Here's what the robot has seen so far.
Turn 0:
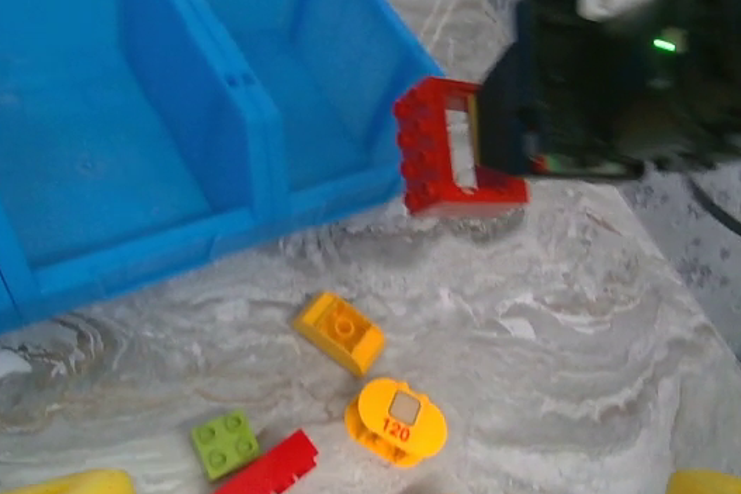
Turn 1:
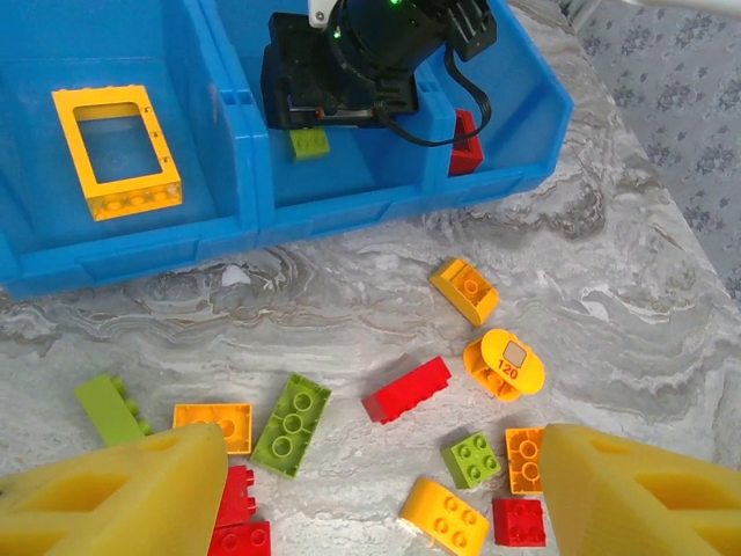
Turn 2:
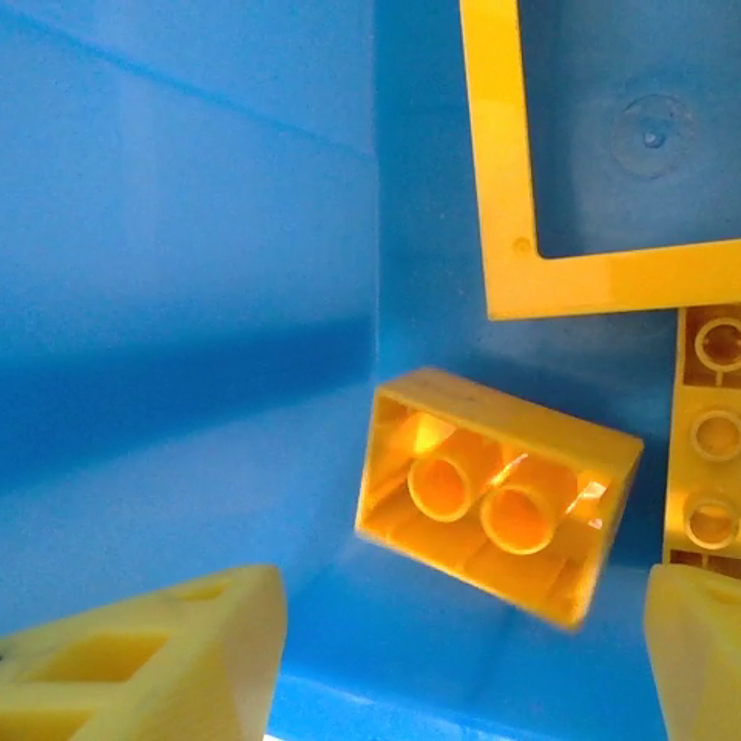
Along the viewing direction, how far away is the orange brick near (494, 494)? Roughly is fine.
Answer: 115 mm
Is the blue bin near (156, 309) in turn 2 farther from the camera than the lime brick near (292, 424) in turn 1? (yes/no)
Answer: no
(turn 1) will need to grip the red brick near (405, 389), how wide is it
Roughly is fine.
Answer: 24 mm
